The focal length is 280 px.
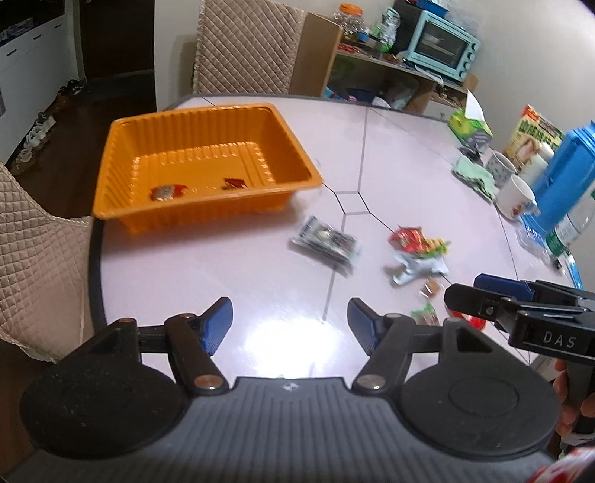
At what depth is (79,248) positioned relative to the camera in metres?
0.613

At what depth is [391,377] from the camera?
2.38 inches

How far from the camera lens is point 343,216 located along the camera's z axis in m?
0.406

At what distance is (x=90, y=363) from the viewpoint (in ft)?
0.186

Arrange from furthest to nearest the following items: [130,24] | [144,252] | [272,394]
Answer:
[130,24]
[144,252]
[272,394]

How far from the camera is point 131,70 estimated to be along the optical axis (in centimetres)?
218.6

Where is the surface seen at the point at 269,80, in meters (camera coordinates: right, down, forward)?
(-0.096, -0.700, 1.113)

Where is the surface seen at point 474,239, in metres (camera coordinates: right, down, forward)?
(0.351, 0.009, 0.445)

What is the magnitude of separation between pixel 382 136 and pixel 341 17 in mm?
868

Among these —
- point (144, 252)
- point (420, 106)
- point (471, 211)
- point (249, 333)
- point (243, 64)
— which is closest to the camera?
point (249, 333)

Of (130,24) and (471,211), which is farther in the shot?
(130,24)

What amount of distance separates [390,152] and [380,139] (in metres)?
0.049

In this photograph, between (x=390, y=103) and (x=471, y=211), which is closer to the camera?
(x=471, y=211)

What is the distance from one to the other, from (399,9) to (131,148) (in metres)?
1.436

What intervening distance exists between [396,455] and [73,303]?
0.758 meters

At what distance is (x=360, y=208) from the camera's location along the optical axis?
42.5 centimetres

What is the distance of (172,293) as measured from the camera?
28.3cm

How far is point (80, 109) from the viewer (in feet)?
5.740

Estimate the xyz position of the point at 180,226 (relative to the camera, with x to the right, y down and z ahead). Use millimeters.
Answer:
(-142, -11, 339)

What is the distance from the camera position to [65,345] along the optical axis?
18.12 inches

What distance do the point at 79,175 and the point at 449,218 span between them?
6.031 feet

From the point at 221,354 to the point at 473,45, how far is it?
171.8 centimetres
